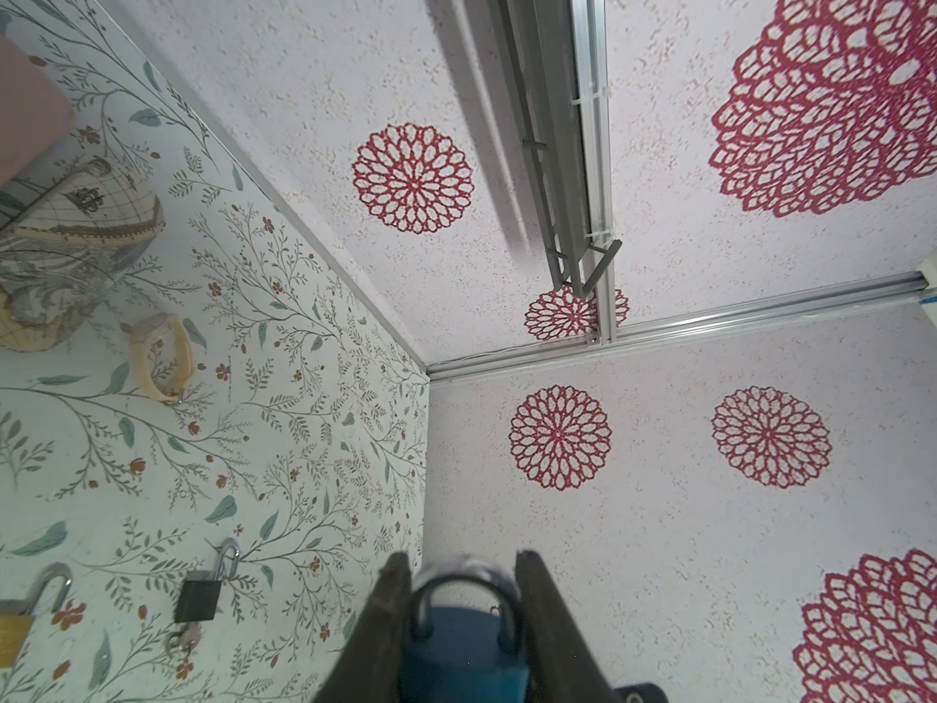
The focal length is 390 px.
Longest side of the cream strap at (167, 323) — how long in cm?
My estimate is 7.5 cm.
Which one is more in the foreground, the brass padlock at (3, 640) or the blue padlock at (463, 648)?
The blue padlock is closest.
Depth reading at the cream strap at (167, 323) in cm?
That's 34.8 cm.
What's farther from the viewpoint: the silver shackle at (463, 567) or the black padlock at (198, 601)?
Looks like the black padlock.
